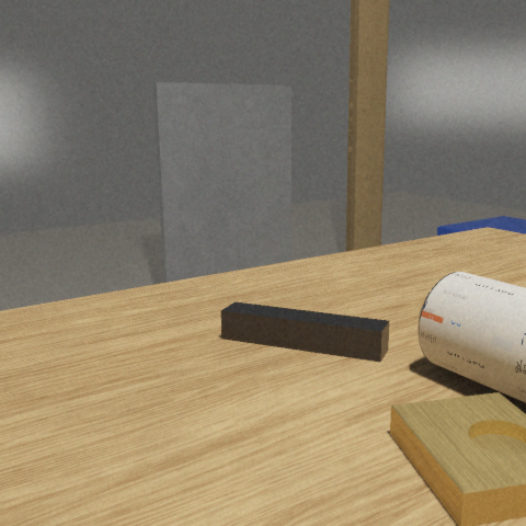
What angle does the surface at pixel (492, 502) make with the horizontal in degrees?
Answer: 90°.
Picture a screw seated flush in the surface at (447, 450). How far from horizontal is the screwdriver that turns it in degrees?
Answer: 90°.
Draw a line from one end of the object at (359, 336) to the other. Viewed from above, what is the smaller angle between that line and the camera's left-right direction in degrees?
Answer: 24°.
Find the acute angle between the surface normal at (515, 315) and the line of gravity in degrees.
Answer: 41°.
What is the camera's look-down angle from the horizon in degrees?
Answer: 14°.
